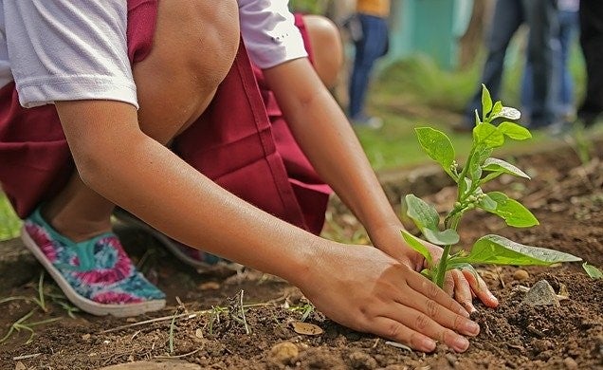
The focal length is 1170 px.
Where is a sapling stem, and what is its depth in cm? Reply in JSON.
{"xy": [476, 198], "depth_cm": 113.0}
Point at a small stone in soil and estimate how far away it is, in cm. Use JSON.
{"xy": [541, 295], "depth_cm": 120.6}
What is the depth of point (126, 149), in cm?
114.1
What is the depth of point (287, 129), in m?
1.52
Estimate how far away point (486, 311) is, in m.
1.20
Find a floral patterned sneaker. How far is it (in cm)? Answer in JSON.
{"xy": [91, 270], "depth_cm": 145.0}
